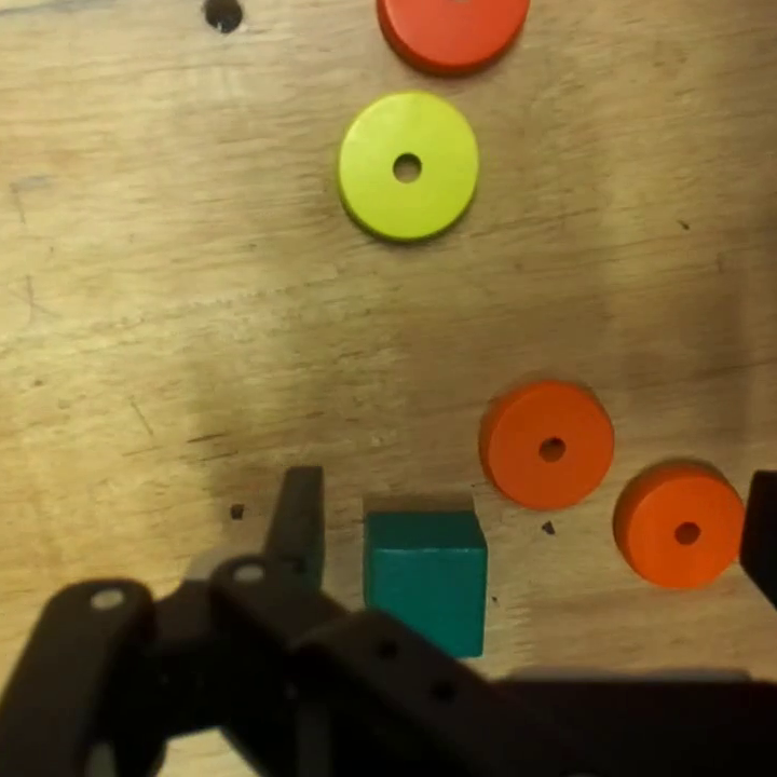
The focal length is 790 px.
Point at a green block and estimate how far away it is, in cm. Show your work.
Position in the image: (428, 588)
Edges: (363, 577), (487, 577)
Apparent span = 487 - 363 = 124 px
Real span ≈ 3.3 cm
Distance = focal length · real span / apparent span = 790 · 3.3 / 124 = 21.0 cm
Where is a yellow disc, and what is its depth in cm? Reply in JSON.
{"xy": [407, 166], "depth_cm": 20.1}
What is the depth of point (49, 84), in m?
0.197
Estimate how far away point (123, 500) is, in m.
0.226
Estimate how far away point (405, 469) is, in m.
0.229
